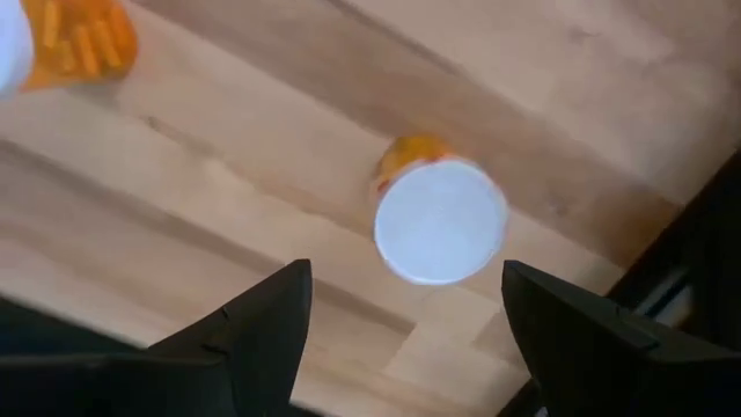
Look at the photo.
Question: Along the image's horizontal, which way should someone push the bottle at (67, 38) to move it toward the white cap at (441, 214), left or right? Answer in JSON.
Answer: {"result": "right"}

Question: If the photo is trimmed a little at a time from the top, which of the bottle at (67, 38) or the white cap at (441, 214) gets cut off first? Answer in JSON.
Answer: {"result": "the bottle"}

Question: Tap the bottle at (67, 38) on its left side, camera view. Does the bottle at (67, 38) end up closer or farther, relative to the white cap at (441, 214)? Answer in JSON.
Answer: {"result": "closer"}

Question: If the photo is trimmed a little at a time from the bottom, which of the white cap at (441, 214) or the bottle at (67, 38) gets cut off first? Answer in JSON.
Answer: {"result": "the white cap"}

